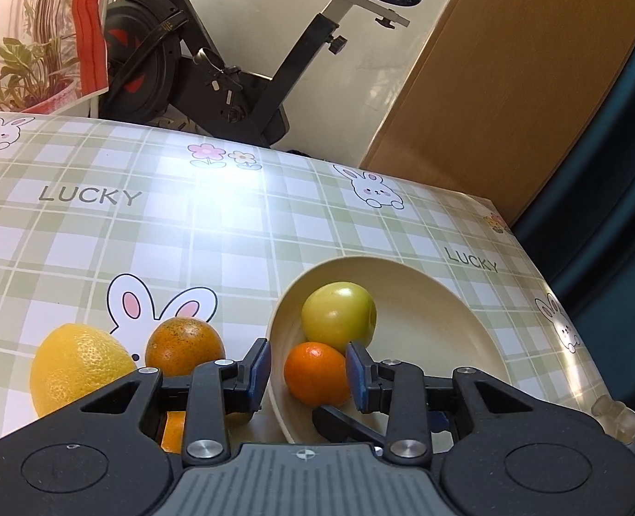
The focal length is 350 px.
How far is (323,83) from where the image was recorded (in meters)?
1.156

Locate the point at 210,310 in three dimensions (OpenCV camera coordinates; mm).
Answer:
(-69, 34, 214)

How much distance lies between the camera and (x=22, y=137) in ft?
0.805

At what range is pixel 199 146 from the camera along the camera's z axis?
342mm

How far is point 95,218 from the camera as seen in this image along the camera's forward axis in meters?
0.223

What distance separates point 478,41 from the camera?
1.374 ft

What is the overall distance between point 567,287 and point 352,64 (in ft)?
3.303

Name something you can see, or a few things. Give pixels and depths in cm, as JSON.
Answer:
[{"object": "tablecloth", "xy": [82, 231], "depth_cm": 21.1}, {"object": "yellow-green apple", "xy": [338, 311], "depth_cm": 19.5}]

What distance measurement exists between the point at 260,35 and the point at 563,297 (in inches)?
47.41

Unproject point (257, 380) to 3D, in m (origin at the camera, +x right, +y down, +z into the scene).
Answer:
(-0.020, 0.041, 0.110)

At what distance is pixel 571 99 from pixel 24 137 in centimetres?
76.4

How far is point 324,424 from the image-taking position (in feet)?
0.531

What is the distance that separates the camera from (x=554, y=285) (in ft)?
1.686

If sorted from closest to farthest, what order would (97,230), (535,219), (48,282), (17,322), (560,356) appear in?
(17,322) → (48,282) → (97,230) → (560,356) → (535,219)

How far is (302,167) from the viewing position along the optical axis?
387 millimetres

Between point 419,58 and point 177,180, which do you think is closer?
point 177,180

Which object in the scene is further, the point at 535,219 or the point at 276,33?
the point at 276,33

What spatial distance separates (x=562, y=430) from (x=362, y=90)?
129.9cm
